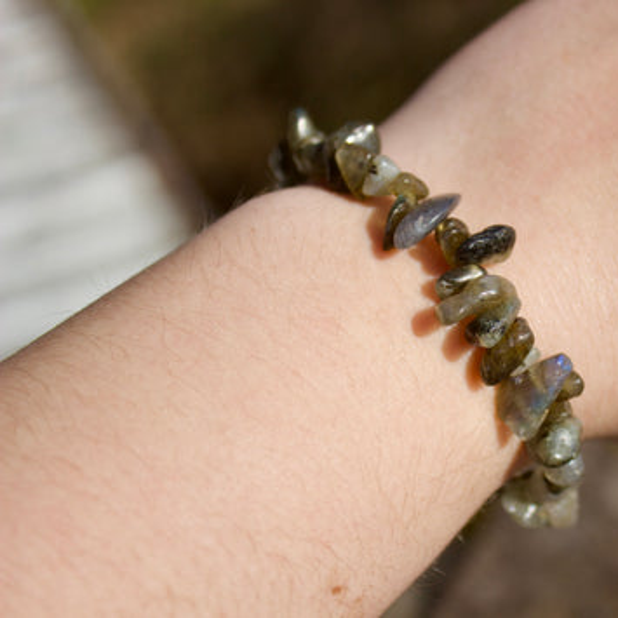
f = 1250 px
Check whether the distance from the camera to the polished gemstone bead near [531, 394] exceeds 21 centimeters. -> no
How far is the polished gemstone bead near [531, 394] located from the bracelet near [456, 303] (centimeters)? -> approx. 1.5 centimeters
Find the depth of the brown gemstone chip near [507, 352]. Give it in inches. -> approx. 6.2 inches
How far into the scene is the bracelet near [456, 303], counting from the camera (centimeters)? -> approx. 15.6 centimeters
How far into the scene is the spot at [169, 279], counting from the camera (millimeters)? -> approx. 158 millimeters
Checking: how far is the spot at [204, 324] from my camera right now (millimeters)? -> approx. 153 millimeters
